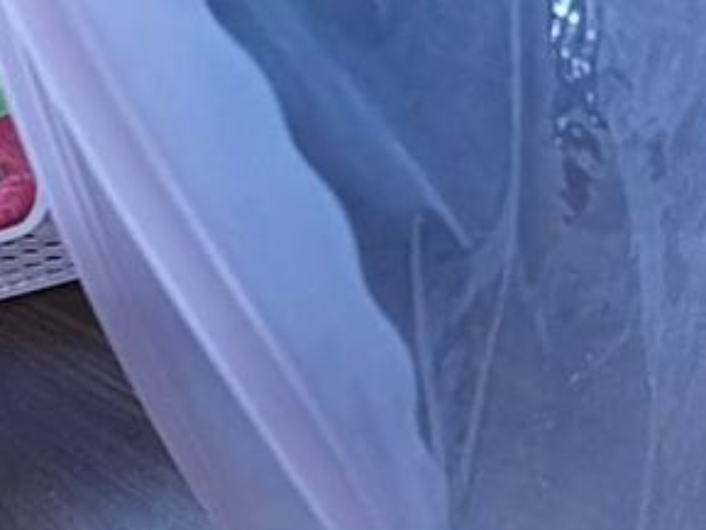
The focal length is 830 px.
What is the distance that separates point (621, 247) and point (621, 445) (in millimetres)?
74

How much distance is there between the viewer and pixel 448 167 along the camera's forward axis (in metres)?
0.305

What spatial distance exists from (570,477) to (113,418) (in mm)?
223

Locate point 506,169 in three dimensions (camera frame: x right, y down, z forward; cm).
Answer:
(5.8, -3.6, 30.6)

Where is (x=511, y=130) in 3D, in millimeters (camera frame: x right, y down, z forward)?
(60, -51, 307)

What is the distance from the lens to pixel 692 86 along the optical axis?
299mm

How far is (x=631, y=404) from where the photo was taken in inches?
11.38

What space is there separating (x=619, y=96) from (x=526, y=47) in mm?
41

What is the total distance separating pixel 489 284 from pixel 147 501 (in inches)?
7.76

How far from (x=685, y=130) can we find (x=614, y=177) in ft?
0.111

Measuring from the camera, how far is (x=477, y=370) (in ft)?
0.968

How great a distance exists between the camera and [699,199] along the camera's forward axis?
0.294 m

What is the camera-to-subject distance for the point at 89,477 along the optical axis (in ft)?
1.297

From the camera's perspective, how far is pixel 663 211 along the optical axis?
0.298 meters

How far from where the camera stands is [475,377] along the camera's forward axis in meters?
0.295

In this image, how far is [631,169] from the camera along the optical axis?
30.2 centimetres

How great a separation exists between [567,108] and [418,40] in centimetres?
6.4

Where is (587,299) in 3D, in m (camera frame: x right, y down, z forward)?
(0.086, 0.013, 0.299)
